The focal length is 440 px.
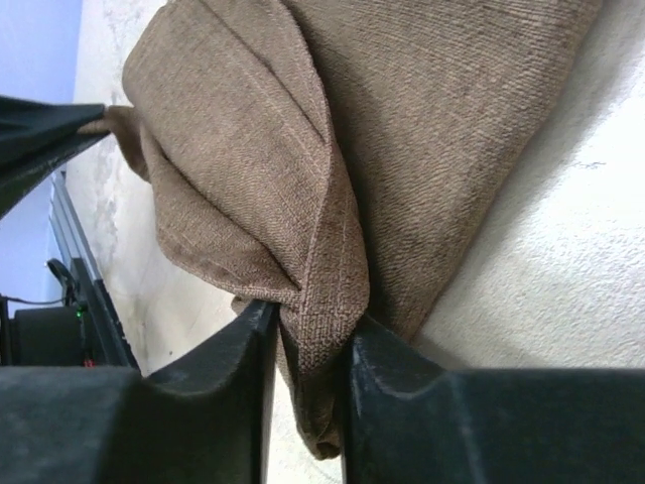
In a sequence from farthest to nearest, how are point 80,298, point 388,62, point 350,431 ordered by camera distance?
point 80,298
point 388,62
point 350,431

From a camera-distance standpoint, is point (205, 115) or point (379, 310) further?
point (205, 115)

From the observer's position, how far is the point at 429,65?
116 mm

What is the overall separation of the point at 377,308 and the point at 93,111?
20.9 centimetres

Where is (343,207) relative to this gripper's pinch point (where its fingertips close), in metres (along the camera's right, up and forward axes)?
(0.012, 0.027, -0.026)

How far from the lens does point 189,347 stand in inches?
3.51

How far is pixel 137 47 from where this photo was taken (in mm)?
232

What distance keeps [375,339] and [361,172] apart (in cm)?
5.7

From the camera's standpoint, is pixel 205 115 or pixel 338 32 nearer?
pixel 338 32

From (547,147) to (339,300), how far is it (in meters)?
0.062

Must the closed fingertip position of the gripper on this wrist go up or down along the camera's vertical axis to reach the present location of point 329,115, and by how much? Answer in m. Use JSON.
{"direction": "up", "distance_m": 0.056}

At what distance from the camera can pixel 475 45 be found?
0.106m

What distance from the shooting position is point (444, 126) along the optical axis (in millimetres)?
113

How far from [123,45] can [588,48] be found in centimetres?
36.9

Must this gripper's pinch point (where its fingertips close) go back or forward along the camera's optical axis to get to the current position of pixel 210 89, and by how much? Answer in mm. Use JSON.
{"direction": "forward", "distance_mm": 36}

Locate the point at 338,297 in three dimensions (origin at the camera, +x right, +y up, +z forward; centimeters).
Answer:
(0.4, -1.4, 11.2)

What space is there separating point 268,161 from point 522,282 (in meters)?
0.088

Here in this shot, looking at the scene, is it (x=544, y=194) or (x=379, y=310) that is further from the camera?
(x=379, y=310)

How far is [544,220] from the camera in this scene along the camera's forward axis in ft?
0.346

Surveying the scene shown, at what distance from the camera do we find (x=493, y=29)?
0.103m

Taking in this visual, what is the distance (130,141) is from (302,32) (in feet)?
0.470

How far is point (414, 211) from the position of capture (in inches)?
4.69

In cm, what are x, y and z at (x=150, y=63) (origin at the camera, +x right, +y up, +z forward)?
(-8.9, 9.2, 22.3)

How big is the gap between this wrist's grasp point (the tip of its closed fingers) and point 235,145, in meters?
0.062

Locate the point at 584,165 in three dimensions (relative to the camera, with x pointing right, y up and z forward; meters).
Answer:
(0.058, 0.017, 0.099)

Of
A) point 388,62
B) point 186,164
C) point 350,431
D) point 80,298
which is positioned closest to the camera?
point 350,431

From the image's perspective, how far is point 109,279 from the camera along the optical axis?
1.326 feet
